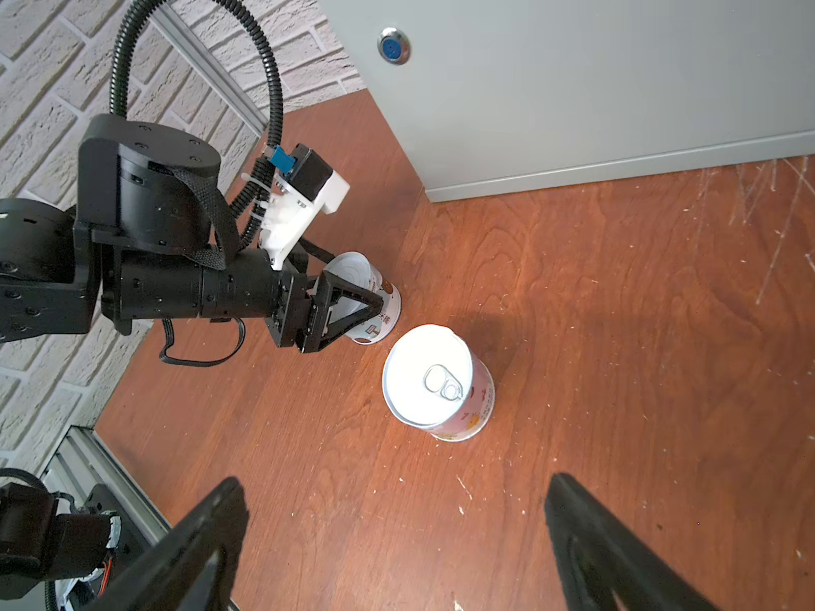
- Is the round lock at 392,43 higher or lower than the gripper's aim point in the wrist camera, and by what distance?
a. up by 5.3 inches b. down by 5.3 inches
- a.
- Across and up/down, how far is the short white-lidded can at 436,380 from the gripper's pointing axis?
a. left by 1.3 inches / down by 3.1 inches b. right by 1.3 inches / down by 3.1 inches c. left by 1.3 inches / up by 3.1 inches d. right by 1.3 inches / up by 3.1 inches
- b.
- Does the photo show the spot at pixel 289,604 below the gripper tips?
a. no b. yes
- b.
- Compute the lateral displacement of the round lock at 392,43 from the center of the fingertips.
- Right by 0.1 inches
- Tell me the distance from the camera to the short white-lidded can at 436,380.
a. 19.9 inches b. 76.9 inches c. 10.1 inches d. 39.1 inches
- c.
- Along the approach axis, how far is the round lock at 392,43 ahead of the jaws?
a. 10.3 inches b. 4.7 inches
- a.
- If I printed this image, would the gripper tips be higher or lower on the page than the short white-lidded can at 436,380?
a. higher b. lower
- b.
